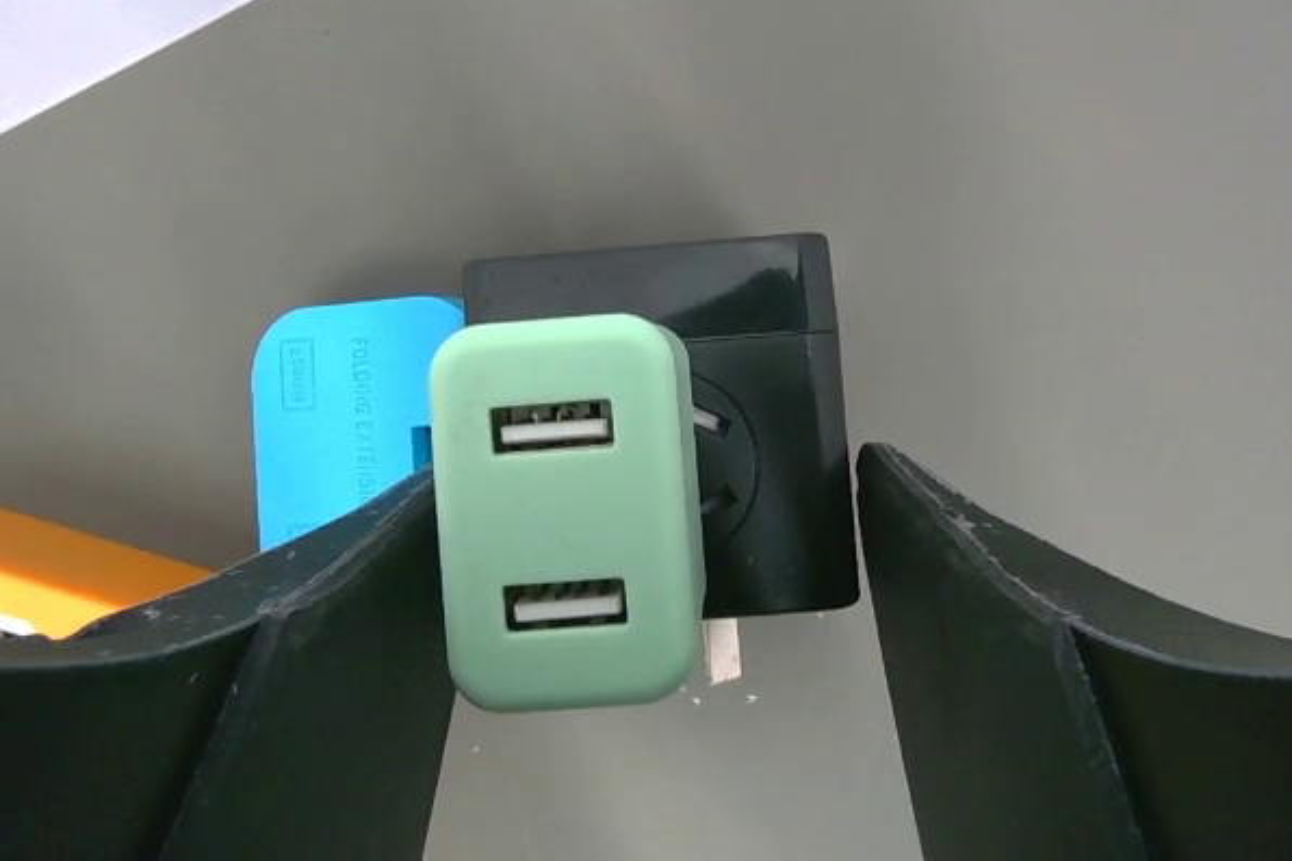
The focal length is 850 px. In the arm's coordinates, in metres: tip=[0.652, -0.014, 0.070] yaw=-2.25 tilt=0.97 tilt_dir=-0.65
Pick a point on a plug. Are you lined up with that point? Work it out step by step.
Plug: at (566, 491)
Spot straight below the gripper: (672, 462)
Error right in the picture ≈ -0.006 m
Error up in the picture ≈ 0.000 m
Picture right, in the arm's axes = (cos(yaw), sin(yaw)) = (cos(-2.25), sin(-2.25)) = (-0.628, -0.778)
Picture up, in the arm's axes = (-sin(yaw), cos(yaw)) = (0.778, -0.628)
Move = error right × picture right + error up × picture up = -0.006 × (-0.628, -0.778) + 0.000 × (0.778, -0.628) = (0.004, 0.005) m
Goal = tip + move = (0.652, -0.014) + (0.004, 0.005) = (0.656, -0.009) m
Distance to move = √(0.004² + 0.005²) = 0.006 m
Lined up (within 0.02 m)? 0.006 < 0.02, so yes
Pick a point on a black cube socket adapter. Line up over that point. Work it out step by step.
Black cube socket adapter: at (748, 302)
Spot straight below the gripper: (672, 462)
Error right in the picture ≈ 0.013 m
Error up in the picture ≈ 0.024 m
Picture right, in the arm's axes = (cos(yaw), sin(yaw)) = (cos(-2.25), sin(-2.25)) = (-0.628, -0.778)
Picture up, in the arm's axes = (-sin(yaw), cos(yaw)) = (0.778, -0.628)
Move = error right × picture right + error up × picture up = 0.013 × (-0.628, -0.778) + 0.024 × (0.778, -0.628) = (0.011, -0.025) m
Goal = tip + move = (0.652, -0.014) + (0.011, -0.025) = (0.663, -0.039) m
Distance to move = √(0.011² + (-0.025)²) = 0.027 m
Lined up already (within 0.02 m)? 0.027 ≥ 0.02, so no
